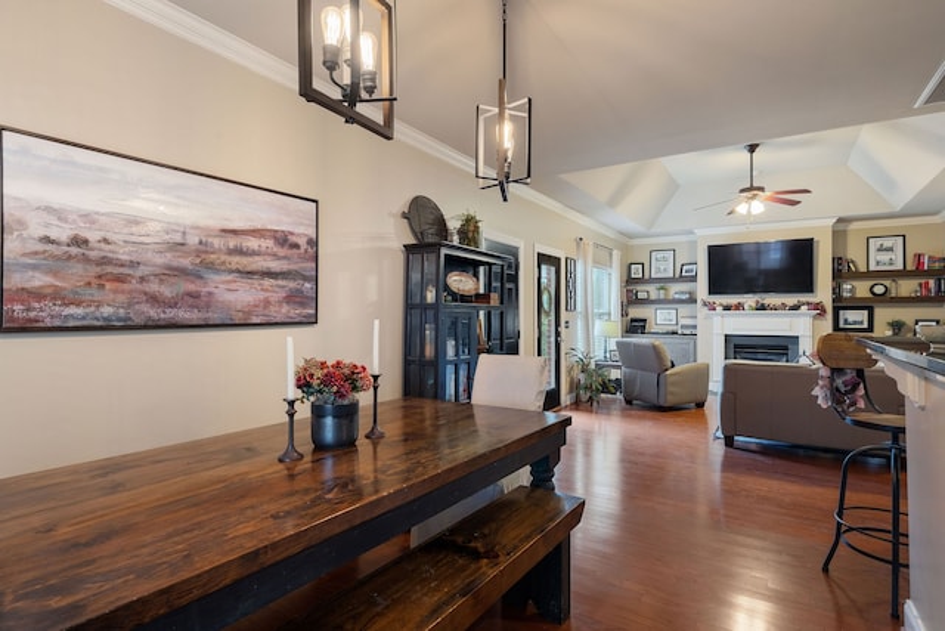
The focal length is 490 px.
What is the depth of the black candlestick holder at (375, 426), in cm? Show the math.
Edges: (375, 373), (374, 440)
Actual size ~ 25.3 cm
Apparent size = sqrt((375 - 374)**2 + (440 - 373)**2) = 67 px
Depth = focal length * actual size / apparent size = 490 * 25.3 / 67 = 185.0 cm
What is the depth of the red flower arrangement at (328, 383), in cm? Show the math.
Edges: (295, 378), (371, 383)
Actual size ~ 26.0 cm
Apparent size = sqrt((371 - 295)**2 + (383 - 378)**2) = 76 px
Depth = focal length * actual size / apparent size = 490 * 26.0 / 76 = 167.6 cm
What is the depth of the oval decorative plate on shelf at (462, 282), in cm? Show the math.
Edges: (446, 283), (479, 283)
Actual size ~ 25.9 cm
Apparent size = 479 - 446 = 33 px
Depth = focal length * actual size / apparent size = 490 * 25.9 / 33 = 384.6 cm
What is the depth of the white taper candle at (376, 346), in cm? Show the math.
Edges: (376, 318), (375, 375)
Actual size ~ 21.7 cm
Apparent size = sqrt((376 - 375)**2 + (375 - 318)**2) = 57 px
Depth = focal length * actual size / apparent size = 490 * 21.7 / 57 = 186.5 cm
